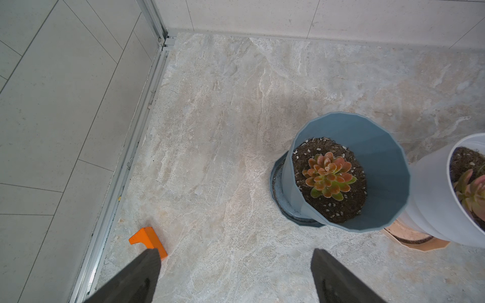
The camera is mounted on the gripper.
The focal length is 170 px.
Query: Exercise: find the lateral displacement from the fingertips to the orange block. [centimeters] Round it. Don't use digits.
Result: Fifteen centimetres to the left
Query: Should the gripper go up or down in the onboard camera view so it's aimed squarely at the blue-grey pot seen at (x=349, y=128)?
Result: Up
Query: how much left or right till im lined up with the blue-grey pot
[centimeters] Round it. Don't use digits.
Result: Sixteen centimetres to the right
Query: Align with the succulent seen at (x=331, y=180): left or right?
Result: Right
